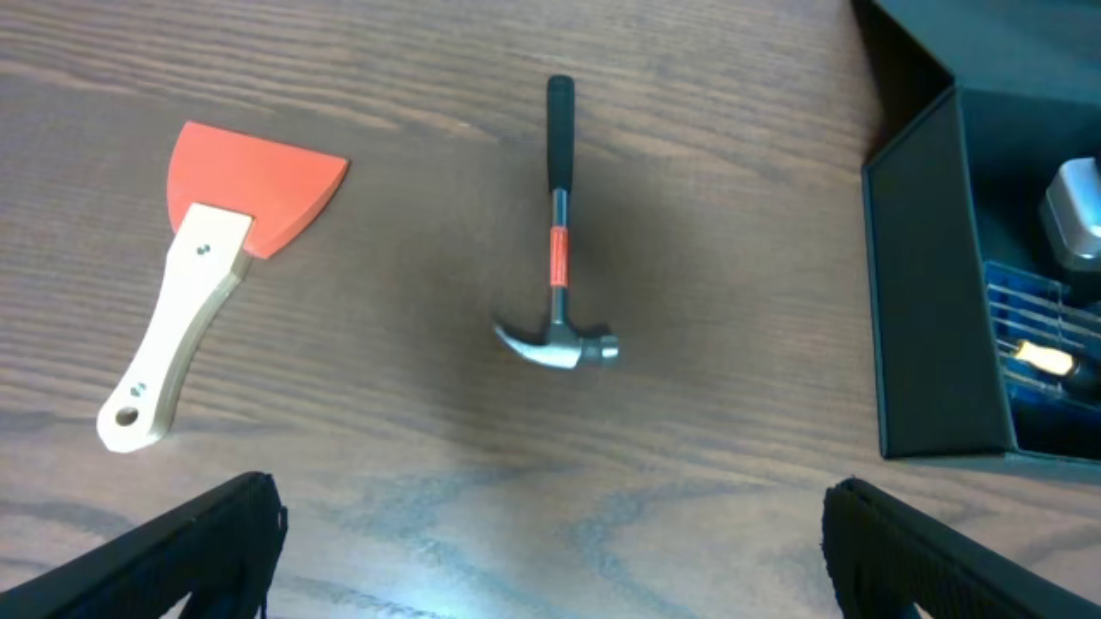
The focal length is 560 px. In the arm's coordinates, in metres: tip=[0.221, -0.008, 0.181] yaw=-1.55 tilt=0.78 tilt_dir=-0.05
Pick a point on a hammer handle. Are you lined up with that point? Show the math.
Hammer handle: at (559, 85)
Going straight down, the gripper lands at: (524, 501)
Offset right in the image ≈ 0.015 m
Offset up in the image ≈ 0.244 m
Image right, in the arm's axes = (cos(yaw), sin(yaw)) = (cos(-1.55), sin(-1.55)) = (0.021, -1.000)
Image up, in the arm's axes = (-sin(yaw), cos(yaw)) = (1.000, 0.021)
Move = offset right * image right + offset up * image up = 0.015 * (0.021, -1.000) + 0.244 * (1.000, 0.021) = (0.244, -0.010) m
Target = tip + move = (0.221, -0.008) + (0.244, -0.010) = (0.465, -0.018) m
Length of the move = sqrt(0.244^2 + (-0.010)^2) = 0.244 m
Lined up (within 0.02 m)? 0.244 >= 0.02, so no
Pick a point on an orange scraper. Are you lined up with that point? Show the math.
Orange scraper: at (250, 183)
Going straight down, the gripper lands at: (524, 501)
Offset right in the image ≈ -0.158 m
Offset up in the image ≈ 0.165 m
Image right, in the arm's axes = (cos(yaw), sin(yaw)) = (cos(-1.55), sin(-1.55)) = (0.021, -1.000)
Image up, in the arm's axes = (-sin(yaw), cos(yaw)) = (1.000, 0.021)
Move = offset right * image right + offset up * image up = -0.158 * (0.021, -1.000) + 0.165 * (1.000, 0.021) = (0.162, 0.161) m
Target = tip + move = (0.221, -0.008) + (0.162, 0.161) = (0.383, 0.153) m
Length of the move = sqrt(0.162^2 + 0.161^2) = 0.228 m
Lined up (within 0.02 m)? 0.228 >= 0.02, so no
